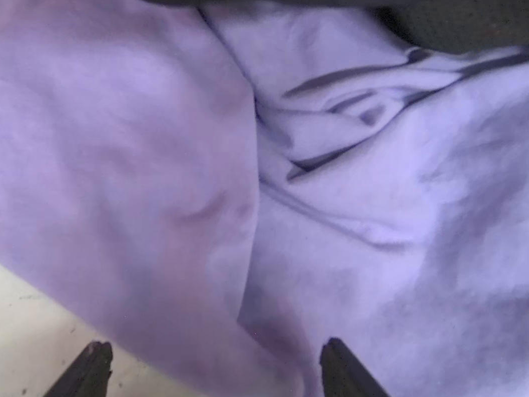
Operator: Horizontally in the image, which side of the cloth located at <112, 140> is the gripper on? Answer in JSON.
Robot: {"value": "right"}
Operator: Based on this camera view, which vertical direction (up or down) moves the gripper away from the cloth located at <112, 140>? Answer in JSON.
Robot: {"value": "down"}
